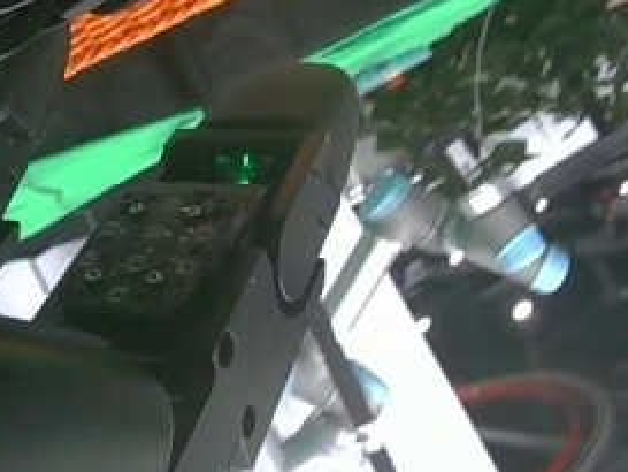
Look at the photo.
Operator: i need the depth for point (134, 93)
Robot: 36.2in
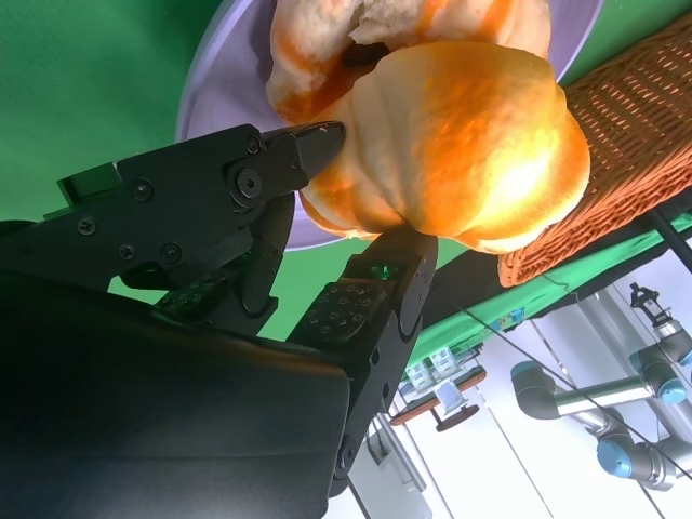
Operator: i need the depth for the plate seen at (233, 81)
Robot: 6.0in
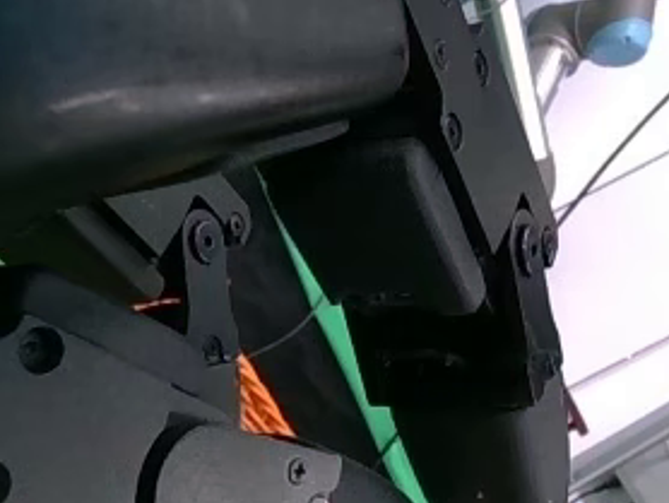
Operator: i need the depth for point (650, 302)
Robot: 75.6in
